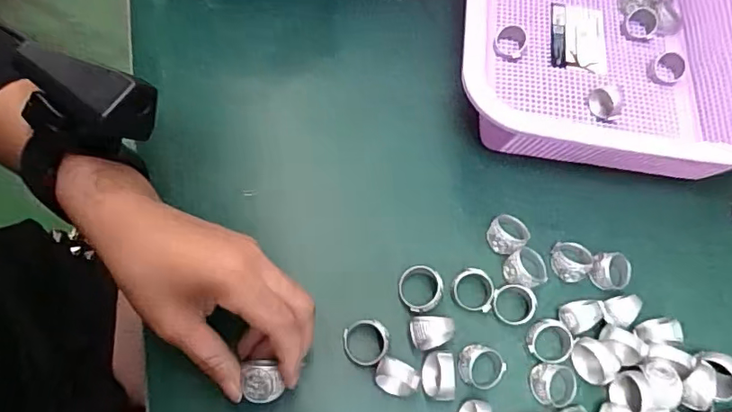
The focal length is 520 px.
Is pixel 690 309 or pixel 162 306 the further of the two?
pixel 690 309

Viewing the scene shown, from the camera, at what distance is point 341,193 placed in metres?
0.359

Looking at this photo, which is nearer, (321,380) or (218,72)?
(321,380)

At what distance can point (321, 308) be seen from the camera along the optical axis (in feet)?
1.060

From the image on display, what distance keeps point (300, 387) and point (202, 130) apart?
18.7cm

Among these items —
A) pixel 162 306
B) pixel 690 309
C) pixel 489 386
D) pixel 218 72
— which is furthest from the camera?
pixel 218 72

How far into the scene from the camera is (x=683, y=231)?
1.185 ft

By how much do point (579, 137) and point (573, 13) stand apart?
0.192 m

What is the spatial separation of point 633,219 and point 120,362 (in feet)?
1.326

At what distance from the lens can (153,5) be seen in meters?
0.408

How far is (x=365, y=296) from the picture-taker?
326mm

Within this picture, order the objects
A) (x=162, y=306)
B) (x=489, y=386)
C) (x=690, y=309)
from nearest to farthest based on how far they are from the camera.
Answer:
(x=162, y=306), (x=489, y=386), (x=690, y=309)

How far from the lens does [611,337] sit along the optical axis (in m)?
0.310

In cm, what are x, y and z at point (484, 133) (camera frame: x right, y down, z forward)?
(8.4, -5.1, 37.0)

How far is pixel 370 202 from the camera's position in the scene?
357 millimetres

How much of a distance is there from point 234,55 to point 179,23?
0.052 meters

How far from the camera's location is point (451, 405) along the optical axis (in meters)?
0.300

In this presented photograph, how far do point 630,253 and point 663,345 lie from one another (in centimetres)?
7.0

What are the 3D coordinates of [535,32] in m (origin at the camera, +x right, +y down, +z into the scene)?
(0.139, -0.142, 0.428)

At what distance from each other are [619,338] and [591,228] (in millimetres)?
80

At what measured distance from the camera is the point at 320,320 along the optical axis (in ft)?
1.051

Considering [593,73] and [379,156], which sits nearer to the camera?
[379,156]

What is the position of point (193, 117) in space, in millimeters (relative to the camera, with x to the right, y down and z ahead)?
(-122, -63, 370)
